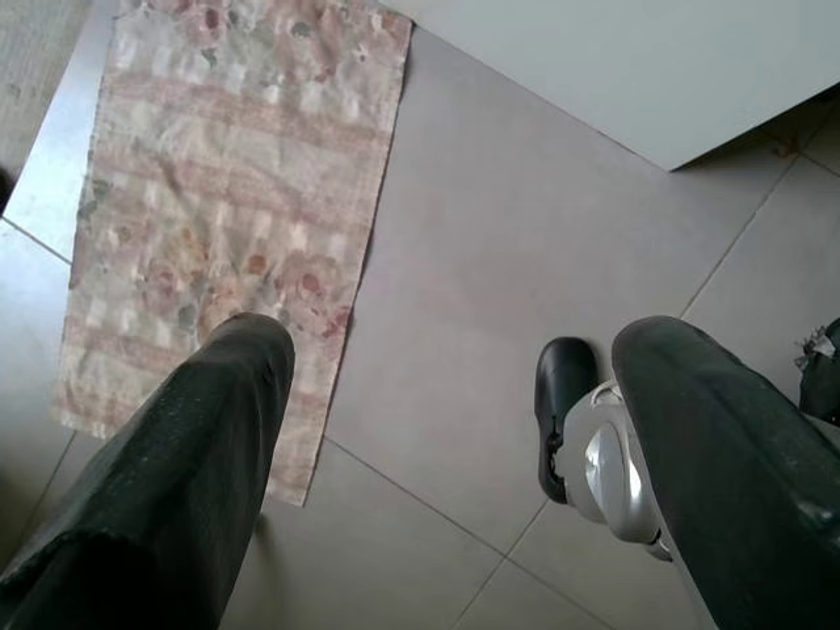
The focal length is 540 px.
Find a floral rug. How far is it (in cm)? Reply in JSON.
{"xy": [223, 198], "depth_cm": 65.8}
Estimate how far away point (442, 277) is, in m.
0.638
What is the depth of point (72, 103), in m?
0.679
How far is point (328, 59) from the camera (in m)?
0.622
